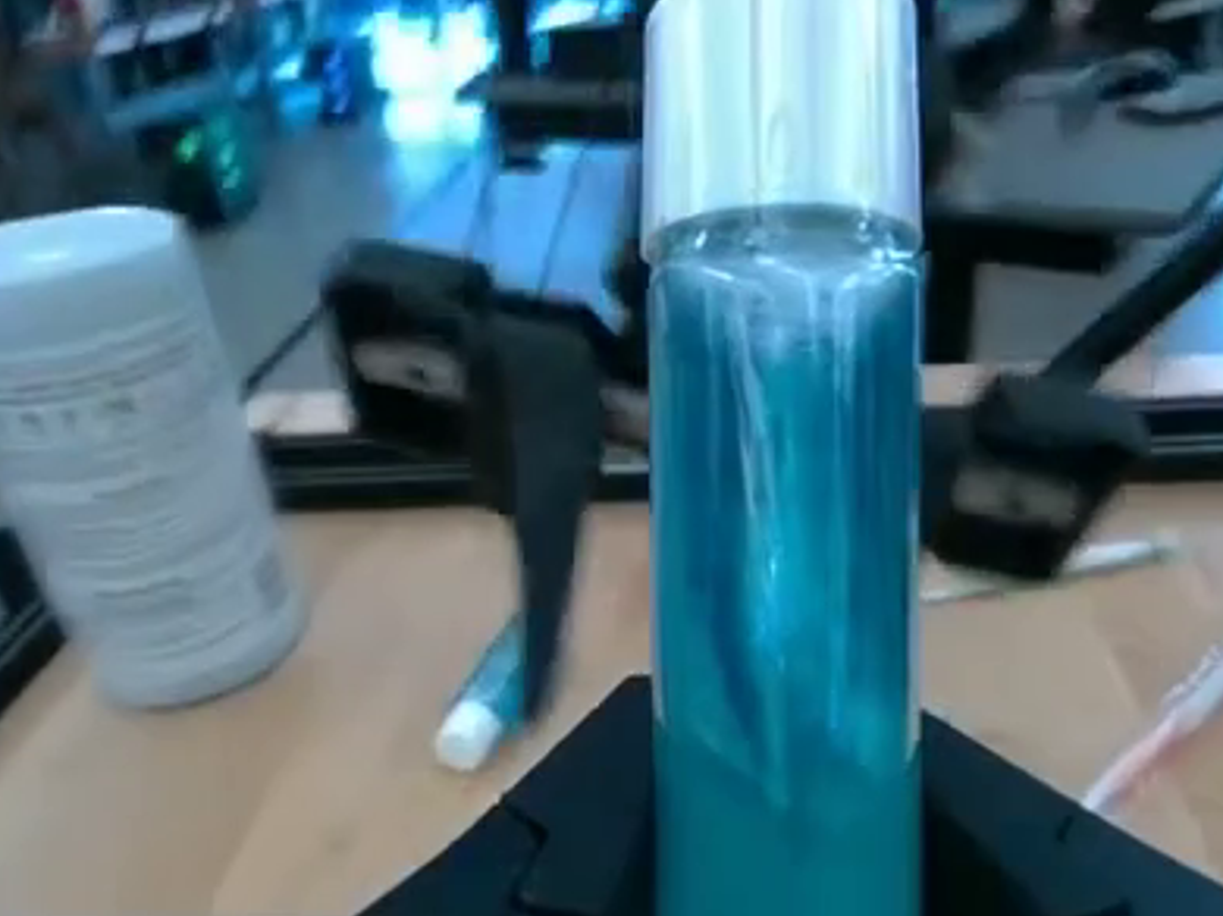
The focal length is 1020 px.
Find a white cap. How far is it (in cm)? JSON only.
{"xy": [779, 58], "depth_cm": 8.1}
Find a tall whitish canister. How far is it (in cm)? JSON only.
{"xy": [61, 308], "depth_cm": 38.5}
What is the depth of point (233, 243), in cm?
398.6
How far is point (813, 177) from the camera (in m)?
0.080
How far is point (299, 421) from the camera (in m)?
0.727
